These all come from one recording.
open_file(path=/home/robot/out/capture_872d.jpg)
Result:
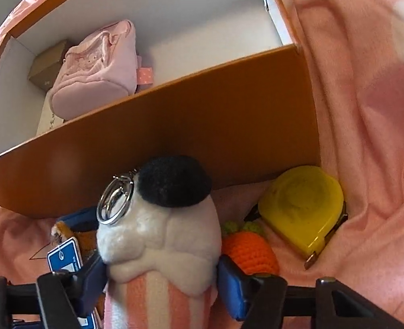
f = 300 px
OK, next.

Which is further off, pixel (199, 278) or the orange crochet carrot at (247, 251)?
The orange crochet carrot at (247, 251).

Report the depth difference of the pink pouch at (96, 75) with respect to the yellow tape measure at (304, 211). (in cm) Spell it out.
Seven centimetres.

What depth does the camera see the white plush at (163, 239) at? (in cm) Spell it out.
Eleven centimetres.

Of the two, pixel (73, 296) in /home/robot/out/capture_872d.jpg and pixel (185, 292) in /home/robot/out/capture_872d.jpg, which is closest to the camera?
Pixel (73, 296) in /home/robot/out/capture_872d.jpg.

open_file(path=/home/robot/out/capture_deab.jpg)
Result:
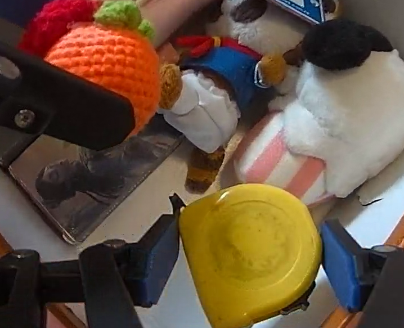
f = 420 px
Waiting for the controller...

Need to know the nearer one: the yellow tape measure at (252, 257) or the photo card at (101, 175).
The yellow tape measure.

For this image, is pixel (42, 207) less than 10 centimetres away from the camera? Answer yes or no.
No.

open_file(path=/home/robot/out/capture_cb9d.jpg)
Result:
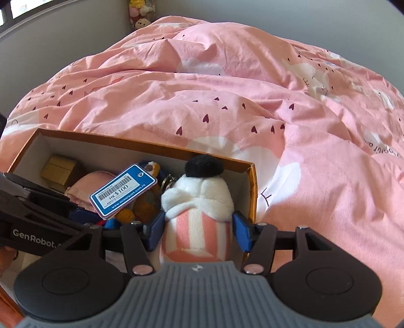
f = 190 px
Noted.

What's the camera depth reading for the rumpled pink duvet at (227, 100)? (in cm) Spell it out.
Thirty-two centimetres.

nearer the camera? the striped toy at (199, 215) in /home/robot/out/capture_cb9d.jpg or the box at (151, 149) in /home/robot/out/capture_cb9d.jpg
The striped toy.

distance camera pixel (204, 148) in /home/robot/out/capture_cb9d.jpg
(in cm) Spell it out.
Twenty-eight centimetres.

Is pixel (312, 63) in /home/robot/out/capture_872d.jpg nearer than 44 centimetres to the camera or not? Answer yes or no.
Yes.

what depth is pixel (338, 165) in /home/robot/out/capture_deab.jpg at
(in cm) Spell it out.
Twenty centimetres.

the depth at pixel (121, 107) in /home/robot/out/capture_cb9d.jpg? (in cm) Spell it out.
Thirty-four centimetres.

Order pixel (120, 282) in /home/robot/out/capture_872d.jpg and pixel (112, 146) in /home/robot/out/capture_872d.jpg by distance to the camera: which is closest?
Pixel (120, 282) in /home/robot/out/capture_872d.jpg.

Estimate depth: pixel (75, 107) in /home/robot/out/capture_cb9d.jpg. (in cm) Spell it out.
Thirty-three centimetres.

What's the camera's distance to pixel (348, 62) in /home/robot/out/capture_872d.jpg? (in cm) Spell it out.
Eighteen centimetres.

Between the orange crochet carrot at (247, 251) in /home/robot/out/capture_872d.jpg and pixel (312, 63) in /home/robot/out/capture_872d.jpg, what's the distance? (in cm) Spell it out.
Fourteen centimetres.

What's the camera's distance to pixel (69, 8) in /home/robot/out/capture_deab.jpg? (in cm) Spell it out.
Thirteen centimetres.

